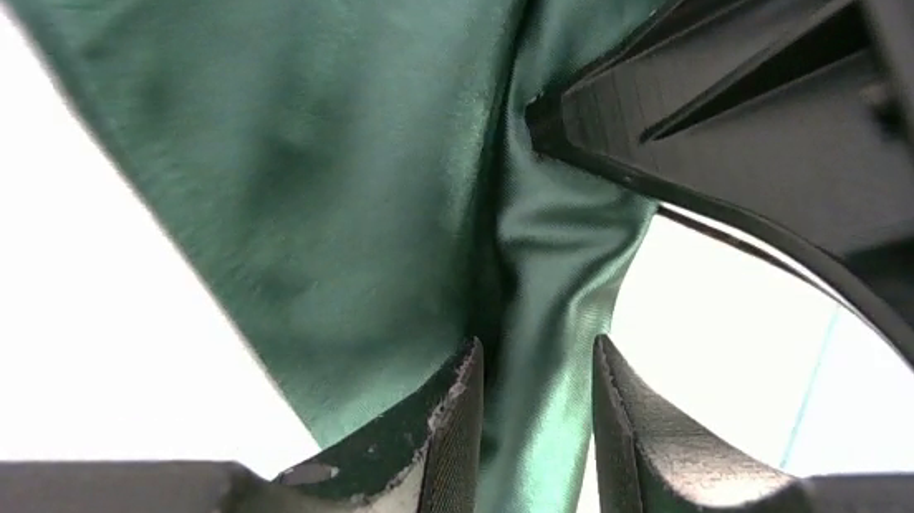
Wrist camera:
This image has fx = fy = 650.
- lateral move to align with the cloth at (307, 50): Left: 1.8 inches.
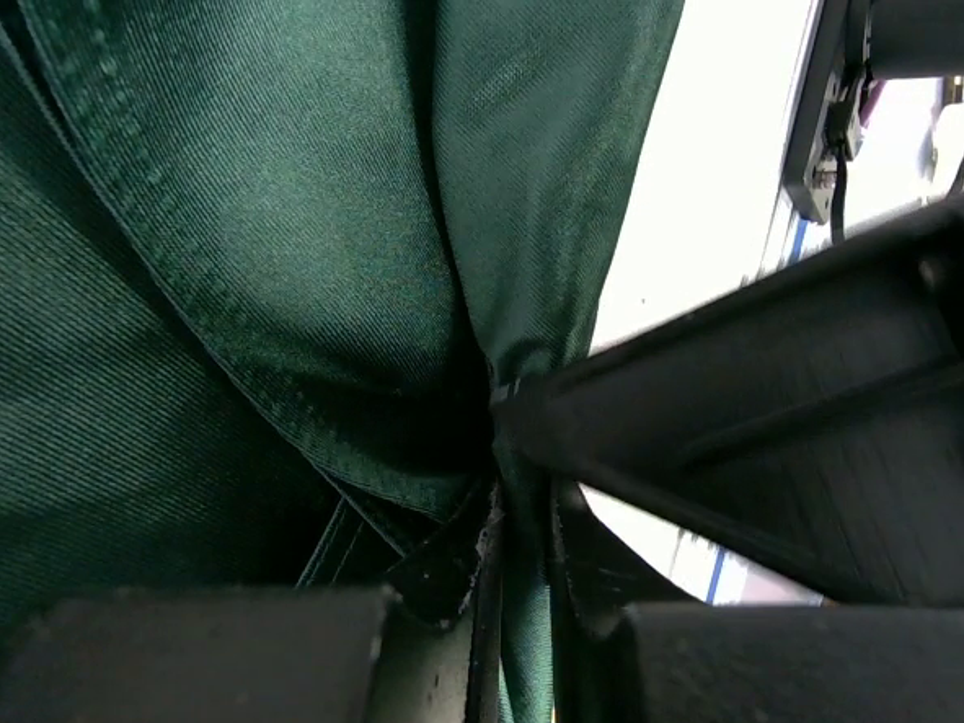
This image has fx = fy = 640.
- lateral move to align with the cloth at (304, 224): Left: 1.3 inches.
